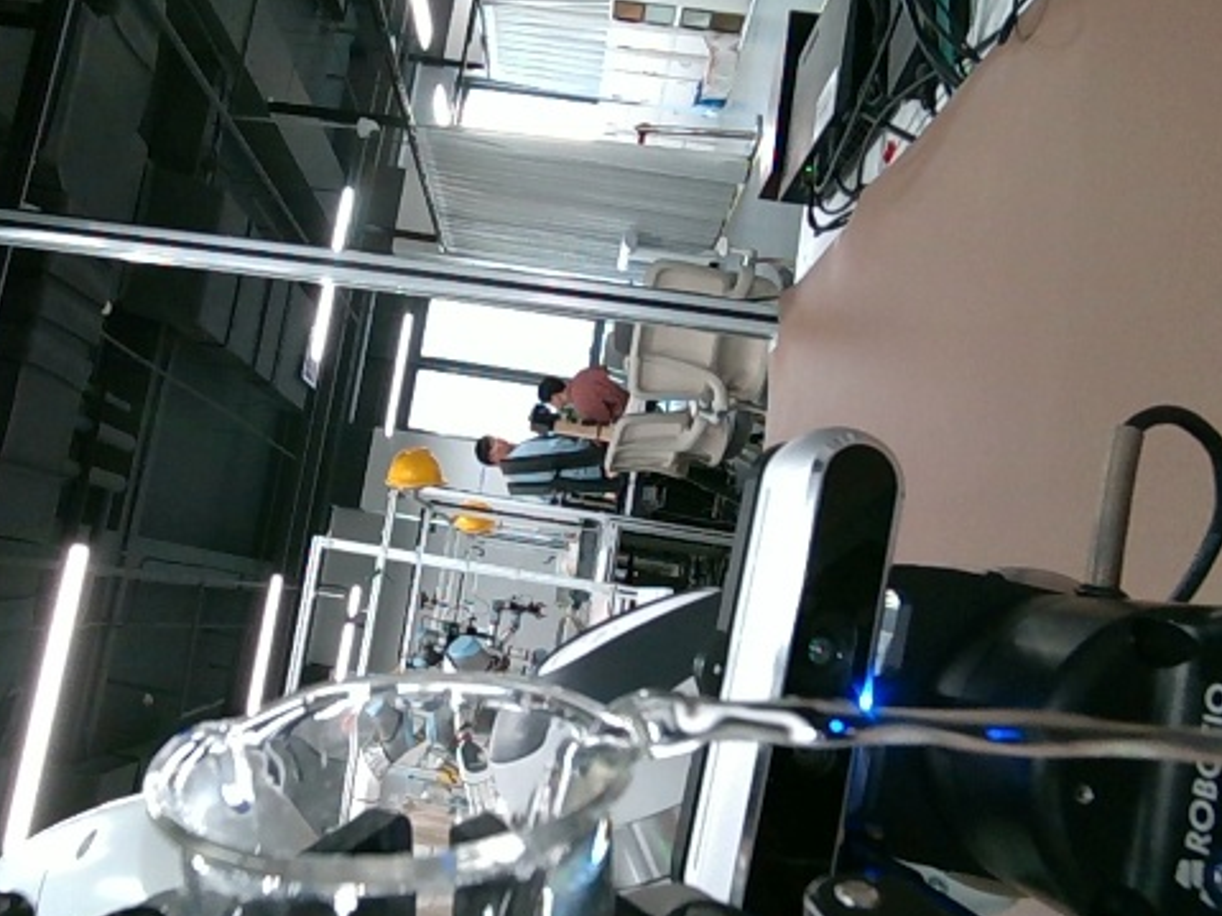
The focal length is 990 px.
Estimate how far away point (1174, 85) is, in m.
0.453
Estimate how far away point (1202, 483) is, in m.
0.390
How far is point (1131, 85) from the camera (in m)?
0.489
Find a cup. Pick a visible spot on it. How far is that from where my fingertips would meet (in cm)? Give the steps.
Where the fingertips would meet: pixel (438, 825), depth ≈ 16.4 cm
Cup: pixel (391, 907), depth ≈ 9.5 cm
Ahead = object depth − fingertip depth = 9.5 − 16.4 = -6.9 cm
Right of the fingertips ≈ 0.0 cm
Down from the fingertips ≈ -1.7 cm
Total distance = √(ahead² + right² + down²) = √((-6.9)² + 0.0² + (-1.7)²) = 7.1 cm
